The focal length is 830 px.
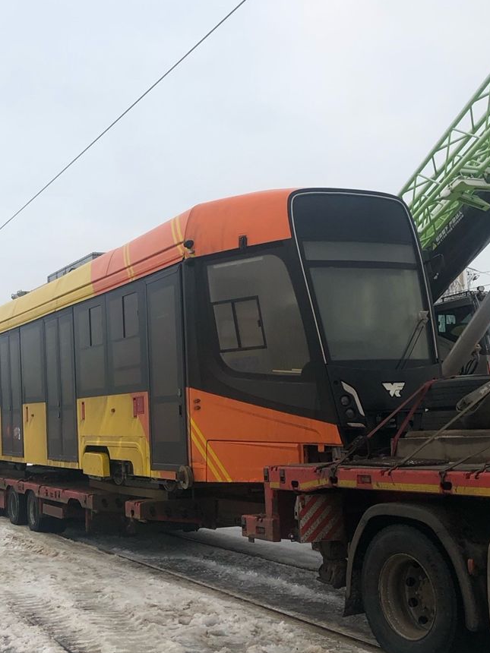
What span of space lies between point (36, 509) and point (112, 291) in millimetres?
4506

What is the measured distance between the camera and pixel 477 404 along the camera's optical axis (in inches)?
220

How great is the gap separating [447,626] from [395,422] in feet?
6.37

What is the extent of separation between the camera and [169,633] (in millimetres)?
6335

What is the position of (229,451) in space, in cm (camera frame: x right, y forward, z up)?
(-15, 756, -115)

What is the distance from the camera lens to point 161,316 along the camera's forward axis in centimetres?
848

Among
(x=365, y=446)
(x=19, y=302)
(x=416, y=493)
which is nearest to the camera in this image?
(x=416, y=493)

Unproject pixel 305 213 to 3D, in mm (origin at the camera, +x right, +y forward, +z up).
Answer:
(523, 7457, 981)

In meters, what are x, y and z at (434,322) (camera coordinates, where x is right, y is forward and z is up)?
(1.75, 7.88, 0.03)

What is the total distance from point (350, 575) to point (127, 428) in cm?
386

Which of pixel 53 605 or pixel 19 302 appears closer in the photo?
pixel 53 605

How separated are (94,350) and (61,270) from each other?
2.74 meters

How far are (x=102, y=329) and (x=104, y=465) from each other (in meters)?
1.66

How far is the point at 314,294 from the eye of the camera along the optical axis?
281 inches

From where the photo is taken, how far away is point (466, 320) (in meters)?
12.9

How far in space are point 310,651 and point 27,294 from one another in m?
8.64

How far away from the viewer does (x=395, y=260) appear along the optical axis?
779 centimetres

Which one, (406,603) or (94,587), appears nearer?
(406,603)

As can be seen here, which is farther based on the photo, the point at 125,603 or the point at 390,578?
the point at 125,603

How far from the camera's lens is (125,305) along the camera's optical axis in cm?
936

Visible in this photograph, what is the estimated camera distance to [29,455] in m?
12.6

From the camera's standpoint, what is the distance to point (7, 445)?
1370 centimetres

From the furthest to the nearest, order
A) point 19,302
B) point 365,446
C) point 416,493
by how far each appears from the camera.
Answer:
point 19,302, point 365,446, point 416,493
